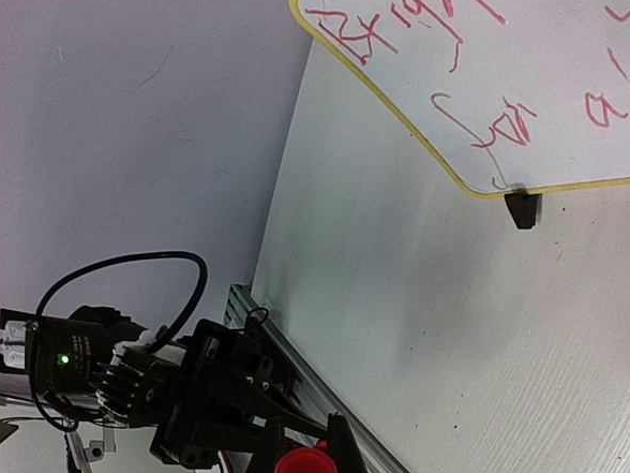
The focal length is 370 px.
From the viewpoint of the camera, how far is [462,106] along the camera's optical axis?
0.679ft

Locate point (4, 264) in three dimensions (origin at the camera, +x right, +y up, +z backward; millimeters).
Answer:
(-598, -51, -536)

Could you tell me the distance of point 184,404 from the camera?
201 mm

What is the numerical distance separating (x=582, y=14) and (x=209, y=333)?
0.894ft

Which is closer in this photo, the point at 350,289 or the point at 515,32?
the point at 515,32

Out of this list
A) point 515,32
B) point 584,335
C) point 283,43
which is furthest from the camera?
point 283,43

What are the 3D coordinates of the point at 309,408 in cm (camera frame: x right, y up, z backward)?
(-0.7, -23.7, -47.3)

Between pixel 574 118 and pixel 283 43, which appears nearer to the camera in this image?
pixel 574 118

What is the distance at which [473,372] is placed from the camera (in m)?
0.282

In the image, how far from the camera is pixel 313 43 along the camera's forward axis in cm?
65.4

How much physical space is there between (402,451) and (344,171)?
14.13 inches

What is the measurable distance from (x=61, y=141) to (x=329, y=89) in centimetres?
47.6

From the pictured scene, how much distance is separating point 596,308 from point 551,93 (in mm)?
148

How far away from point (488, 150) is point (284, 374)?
16.98 inches

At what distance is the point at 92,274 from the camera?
24.10 inches

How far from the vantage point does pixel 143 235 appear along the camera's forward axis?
0.645m

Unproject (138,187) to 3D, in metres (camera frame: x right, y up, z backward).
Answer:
(-0.321, 0.091, -0.617)

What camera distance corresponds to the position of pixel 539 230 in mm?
250

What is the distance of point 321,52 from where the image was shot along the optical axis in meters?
0.618

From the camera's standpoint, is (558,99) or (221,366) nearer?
(558,99)

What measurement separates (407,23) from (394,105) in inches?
2.80

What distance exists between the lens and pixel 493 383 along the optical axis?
262mm

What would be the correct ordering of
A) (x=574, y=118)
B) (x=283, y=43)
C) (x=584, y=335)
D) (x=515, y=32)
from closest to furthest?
(x=515, y=32)
(x=574, y=118)
(x=584, y=335)
(x=283, y=43)
